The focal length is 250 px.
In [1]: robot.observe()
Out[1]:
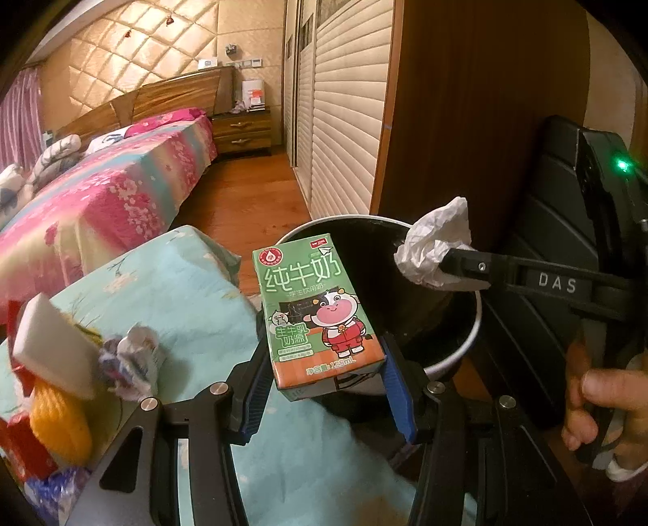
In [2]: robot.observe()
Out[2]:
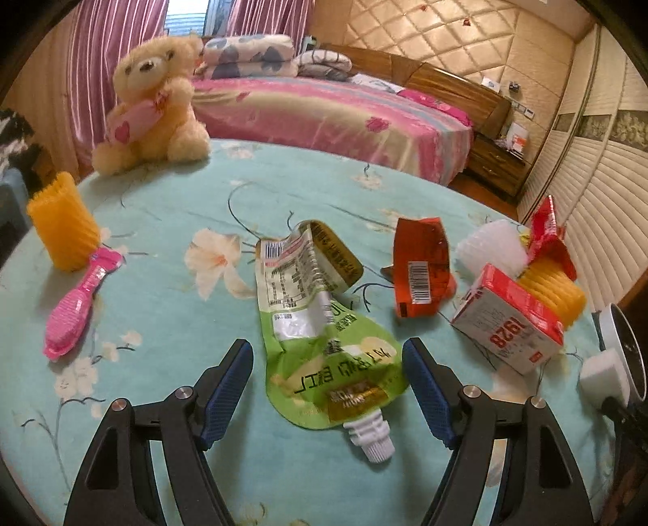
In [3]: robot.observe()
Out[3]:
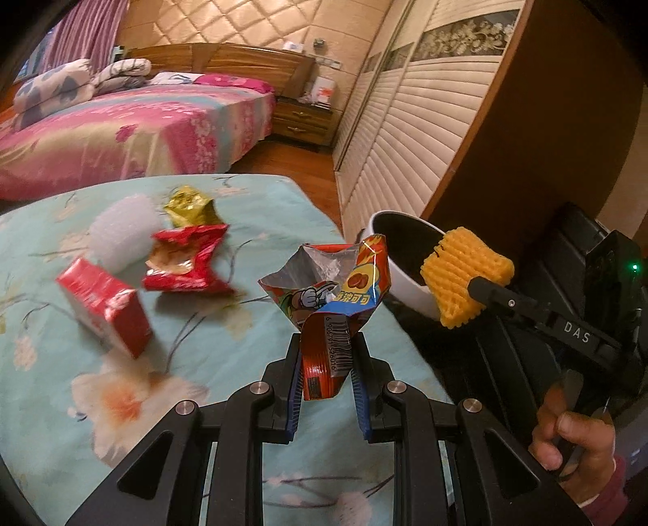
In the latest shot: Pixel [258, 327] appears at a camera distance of 19.2 cm.
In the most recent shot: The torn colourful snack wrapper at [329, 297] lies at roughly 10.7 cm from the camera.
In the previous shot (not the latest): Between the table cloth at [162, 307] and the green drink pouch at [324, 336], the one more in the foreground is the green drink pouch.
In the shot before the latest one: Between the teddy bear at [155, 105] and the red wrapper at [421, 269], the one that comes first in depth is the red wrapper.
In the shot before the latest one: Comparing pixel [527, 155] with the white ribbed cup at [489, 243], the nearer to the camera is the white ribbed cup at [489, 243].
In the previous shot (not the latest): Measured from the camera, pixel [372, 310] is 17.3 cm away.
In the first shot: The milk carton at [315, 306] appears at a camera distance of 11.3 cm.
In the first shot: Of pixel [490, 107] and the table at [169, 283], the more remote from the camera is pixel [490, 107].
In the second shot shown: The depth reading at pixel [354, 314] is 13.9 cm.
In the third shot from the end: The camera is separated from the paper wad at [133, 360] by 13.4 cm.
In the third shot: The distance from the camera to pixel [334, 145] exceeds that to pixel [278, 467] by 215.1 cm.
